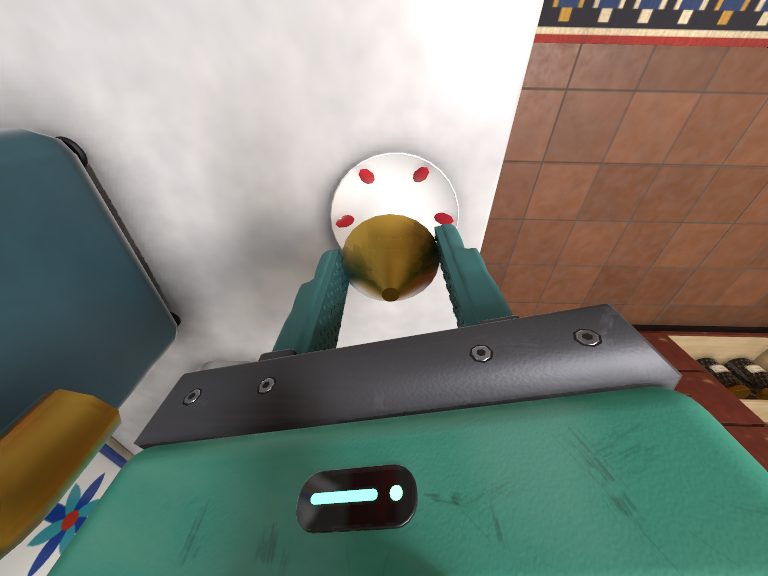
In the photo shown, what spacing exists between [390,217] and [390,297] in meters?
0.038

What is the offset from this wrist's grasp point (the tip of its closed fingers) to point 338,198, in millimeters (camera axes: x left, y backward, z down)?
(41, -75, -55)

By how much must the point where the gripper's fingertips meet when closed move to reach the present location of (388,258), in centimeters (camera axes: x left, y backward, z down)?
(0.1, 2.7, 0.6)

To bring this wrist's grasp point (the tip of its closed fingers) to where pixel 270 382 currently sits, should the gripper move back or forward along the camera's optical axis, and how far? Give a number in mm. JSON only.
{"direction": "back", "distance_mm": 85}

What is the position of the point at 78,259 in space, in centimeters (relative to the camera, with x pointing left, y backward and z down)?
(23.4, -21.0, -2.2)

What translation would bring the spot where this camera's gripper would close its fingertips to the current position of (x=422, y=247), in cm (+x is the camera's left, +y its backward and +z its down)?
(-1.5, 2.0, 0.0)

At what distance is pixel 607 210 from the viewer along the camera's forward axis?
3.665ft

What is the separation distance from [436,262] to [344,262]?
48 millimetres

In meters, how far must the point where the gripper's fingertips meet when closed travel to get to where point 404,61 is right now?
0.139

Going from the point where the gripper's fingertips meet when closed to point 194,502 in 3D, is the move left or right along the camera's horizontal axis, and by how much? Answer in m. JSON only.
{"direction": "left", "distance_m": 0.036}

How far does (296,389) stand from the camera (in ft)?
0.206

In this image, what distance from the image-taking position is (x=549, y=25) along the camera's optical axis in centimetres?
79.4

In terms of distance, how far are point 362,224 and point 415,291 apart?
1.69 inches

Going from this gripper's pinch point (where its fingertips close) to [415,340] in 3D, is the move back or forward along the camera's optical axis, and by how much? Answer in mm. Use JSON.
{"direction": "back", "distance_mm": 86}

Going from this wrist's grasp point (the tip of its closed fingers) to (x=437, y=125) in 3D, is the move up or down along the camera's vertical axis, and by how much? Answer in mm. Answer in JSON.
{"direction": "up", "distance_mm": 104}

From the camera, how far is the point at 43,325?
189mm

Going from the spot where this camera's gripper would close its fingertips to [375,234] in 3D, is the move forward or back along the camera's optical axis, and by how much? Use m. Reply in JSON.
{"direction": "back", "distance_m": 0.023}

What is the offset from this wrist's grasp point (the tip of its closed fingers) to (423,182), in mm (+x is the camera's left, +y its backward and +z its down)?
(-29, -73, -67)

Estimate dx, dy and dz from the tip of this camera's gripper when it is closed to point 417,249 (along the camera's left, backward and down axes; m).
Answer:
(-0.013, 0.022, 0.001)

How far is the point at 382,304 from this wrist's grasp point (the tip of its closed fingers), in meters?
0.165
